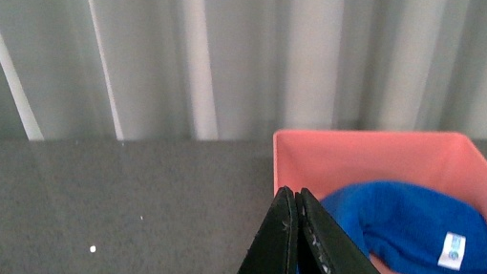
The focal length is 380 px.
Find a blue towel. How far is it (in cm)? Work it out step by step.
Location: (429, 236)
Edge pixels: (396, 270), (426, 189)
Span in pixels = √((426 - 396)² + (270 - 189)²) = 86 px
Real span ≈ 9.8 cm
Distance = focal length × real span / span in pixels = 380 × 9.8 / 86 = 43.3 cm
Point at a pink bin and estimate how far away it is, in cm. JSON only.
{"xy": [321, 162], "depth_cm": 51.4}
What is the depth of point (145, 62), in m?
0.627
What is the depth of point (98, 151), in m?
0.647
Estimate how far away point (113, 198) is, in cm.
54.6
